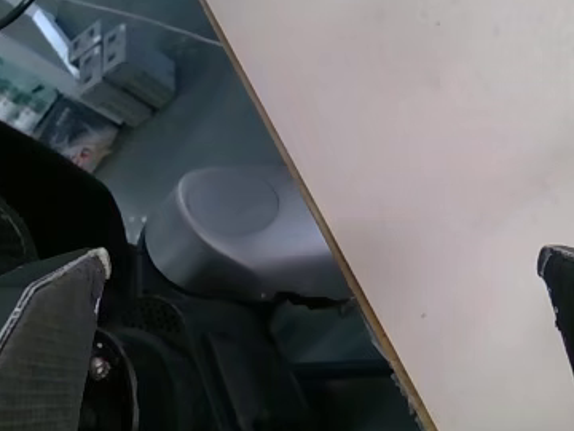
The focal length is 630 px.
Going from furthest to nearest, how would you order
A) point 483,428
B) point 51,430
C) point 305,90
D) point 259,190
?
point 259,190
point 305,90
point 483,428
point 51,430

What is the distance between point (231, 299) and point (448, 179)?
221 mm

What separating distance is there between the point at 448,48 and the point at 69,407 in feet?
0.484

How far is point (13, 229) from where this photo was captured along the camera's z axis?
201 mm

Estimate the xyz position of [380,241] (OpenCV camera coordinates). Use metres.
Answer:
(0.027, 0.008, 0.179)

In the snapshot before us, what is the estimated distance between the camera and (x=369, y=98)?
0.198 metres

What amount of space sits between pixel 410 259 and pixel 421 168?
0.027m

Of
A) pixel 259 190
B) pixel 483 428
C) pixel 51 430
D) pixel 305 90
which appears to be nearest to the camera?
pixel 51 430

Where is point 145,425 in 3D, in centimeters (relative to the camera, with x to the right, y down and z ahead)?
(-5.9, 8.8, 25.8)

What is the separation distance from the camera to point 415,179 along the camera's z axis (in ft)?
0.587

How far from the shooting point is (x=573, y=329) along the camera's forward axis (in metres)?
0.094

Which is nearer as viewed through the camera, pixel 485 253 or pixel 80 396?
pixel 80 396

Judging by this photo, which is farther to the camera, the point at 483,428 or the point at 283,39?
the point at 283,39

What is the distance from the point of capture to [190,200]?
379mm

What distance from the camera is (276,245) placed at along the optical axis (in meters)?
0.389

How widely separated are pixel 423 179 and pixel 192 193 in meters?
0.228

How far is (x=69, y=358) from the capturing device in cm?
8.8

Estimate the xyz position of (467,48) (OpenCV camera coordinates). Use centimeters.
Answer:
(5.3, -4.8, 18.2)

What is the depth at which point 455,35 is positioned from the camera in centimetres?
18.6

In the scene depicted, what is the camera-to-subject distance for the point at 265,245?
1.257 ft

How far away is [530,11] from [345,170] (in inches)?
2.71

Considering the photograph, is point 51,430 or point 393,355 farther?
point 393,355

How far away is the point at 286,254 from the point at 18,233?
0.677 ft
